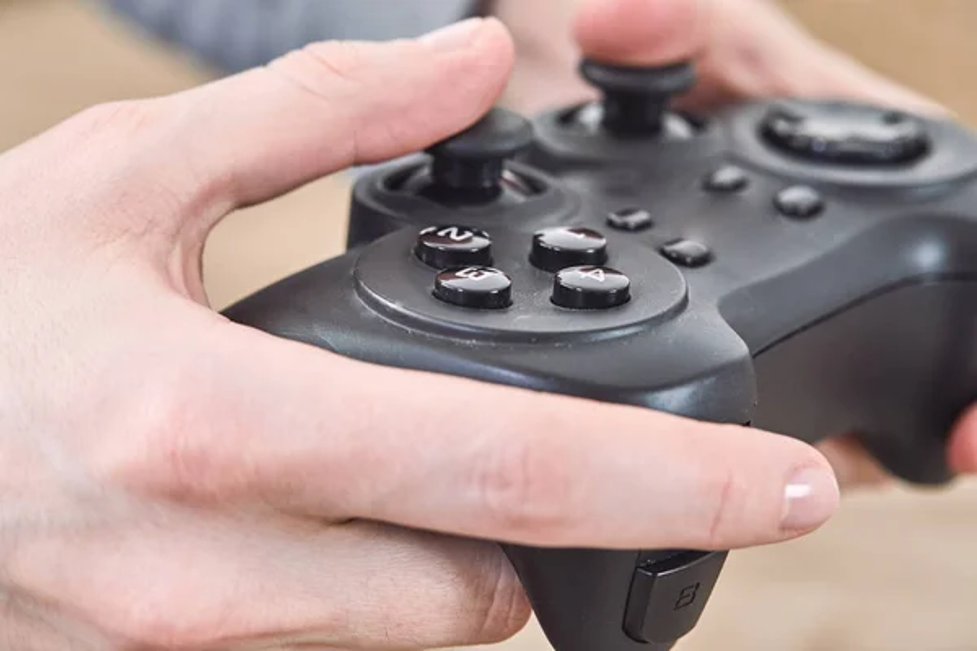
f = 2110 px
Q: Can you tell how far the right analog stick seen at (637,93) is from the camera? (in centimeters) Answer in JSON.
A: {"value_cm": 35.4}
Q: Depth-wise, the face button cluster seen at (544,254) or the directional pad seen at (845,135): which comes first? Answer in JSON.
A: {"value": "face button cluster"}
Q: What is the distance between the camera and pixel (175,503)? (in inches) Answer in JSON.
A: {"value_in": 10.2}
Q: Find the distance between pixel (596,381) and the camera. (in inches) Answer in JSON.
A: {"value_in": 10.2}
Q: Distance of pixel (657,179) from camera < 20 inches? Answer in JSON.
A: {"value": true}
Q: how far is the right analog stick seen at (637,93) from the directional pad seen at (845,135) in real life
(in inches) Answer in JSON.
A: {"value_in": 1.4}
